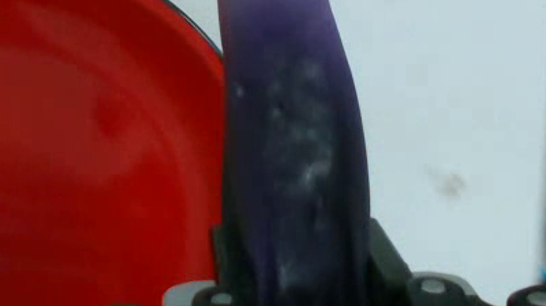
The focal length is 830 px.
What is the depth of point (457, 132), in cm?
38.3
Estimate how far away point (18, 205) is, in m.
0.360
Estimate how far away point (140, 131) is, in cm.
36.9
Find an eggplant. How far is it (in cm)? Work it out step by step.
Position in the image: (296, 166)
Edge pixels: (226, 125), (359, 116)
Size in pixels = sqrt((359 - 226)^2 + (125 - 116)^2) = 133 px
True size: about 2.6 cm
Distance from the camera = focal length * true size / size in pixels = 830 * 2.6 / 133 = 16.2 cm
